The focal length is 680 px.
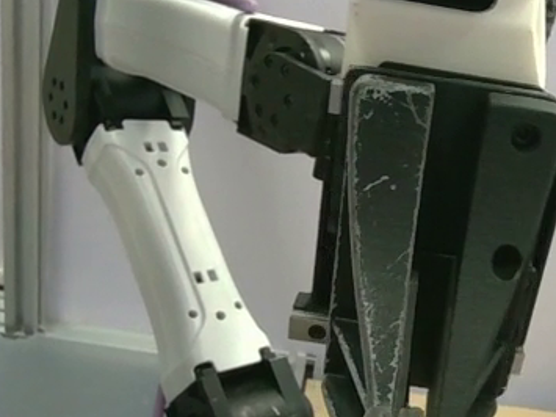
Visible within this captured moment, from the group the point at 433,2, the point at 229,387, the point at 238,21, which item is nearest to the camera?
the point at 433,2

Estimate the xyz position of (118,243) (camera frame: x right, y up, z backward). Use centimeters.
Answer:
(-16.3, -3.9, -75.6)

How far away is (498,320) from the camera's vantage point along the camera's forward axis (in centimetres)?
16.5

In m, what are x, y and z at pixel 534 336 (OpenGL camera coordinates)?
(0.293, -0.145, -0.733)

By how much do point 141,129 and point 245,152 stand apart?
224 mm

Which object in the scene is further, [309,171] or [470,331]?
[309,171]

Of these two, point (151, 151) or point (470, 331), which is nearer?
point (470, 331)

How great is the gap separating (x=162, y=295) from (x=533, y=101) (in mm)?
335

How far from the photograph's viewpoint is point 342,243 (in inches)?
7.79

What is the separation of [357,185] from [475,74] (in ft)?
0.16

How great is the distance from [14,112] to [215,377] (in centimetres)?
39.6

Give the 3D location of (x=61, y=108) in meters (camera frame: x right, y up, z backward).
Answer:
(-0.147, 0.068, -0.520)

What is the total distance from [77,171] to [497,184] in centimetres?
62.6

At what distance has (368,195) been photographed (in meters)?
0.18

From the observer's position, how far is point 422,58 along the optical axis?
0.19 m

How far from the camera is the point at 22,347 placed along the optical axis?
736 mm

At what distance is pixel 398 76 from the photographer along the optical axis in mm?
185

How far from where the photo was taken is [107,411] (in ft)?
2.11

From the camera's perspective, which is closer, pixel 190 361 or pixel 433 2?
pixel 433 2

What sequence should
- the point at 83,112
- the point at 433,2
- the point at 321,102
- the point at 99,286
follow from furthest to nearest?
the point at 99,286
the point at 83,112
the point at 321,102
the point at 433,2

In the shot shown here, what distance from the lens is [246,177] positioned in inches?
28.69

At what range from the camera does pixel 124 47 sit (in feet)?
1.52
